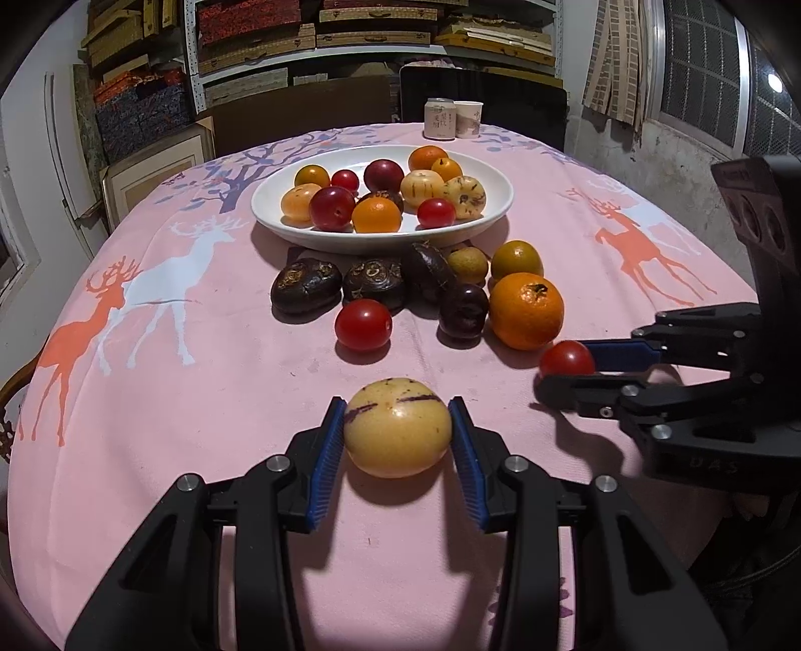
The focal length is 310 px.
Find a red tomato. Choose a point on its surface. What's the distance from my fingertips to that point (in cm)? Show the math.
Where the fingertips would meet: at (395, 410), depth ≈ 13.1 cm
Red tomato: at (363, 326), depth ≈ 15.7 cm
Ahead = object depth - fingertip depth = 15.7 - 13.1 = 2.6 cm
Right of the fingertips ≈ -1.7 cm
Down from the fingertips ≈ -3.7 cm
Straight-line distance = sqrt(ahead^2 + right^2 + down^2) = sqrt(2.6^2 + (-1.7)^2 + (-3.7)^2) = 4.8 cm
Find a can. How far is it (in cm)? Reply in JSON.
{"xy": [440, 109], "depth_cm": 49.2}
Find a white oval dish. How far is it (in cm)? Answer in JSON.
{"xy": [265, 202], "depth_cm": 26.8}
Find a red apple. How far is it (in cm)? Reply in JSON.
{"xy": [382, 175], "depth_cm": 27.1}
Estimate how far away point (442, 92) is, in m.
1.107
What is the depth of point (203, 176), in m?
0.462
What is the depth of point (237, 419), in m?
0.138
